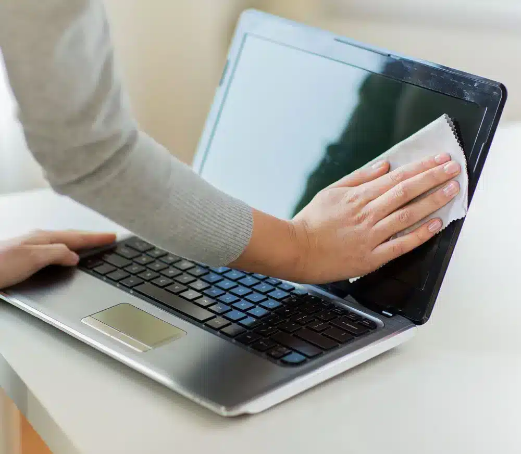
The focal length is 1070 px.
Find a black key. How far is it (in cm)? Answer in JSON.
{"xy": [174, 302], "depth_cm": 87.6}
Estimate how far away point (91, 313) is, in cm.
85.7
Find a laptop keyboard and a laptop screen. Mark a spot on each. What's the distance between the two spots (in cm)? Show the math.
Laptop keyboard: at (231, 301), depth ≈ 87.6 cm
Laptop screen: at (320, 135), depth ≈ 97.6 cm
Difference in the image plane ≈ 16.5 cm
Depth difference = 97.6 - 87.6 = 10.0 cm
Straight-line distance = √(difference in the image plane² + depth difference²) = √(16.5² + 10.0²) = 19.3 cm
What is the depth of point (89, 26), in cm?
70.9
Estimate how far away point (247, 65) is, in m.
1.05
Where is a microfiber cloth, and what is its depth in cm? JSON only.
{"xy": [431, 148], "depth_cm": 88.9}
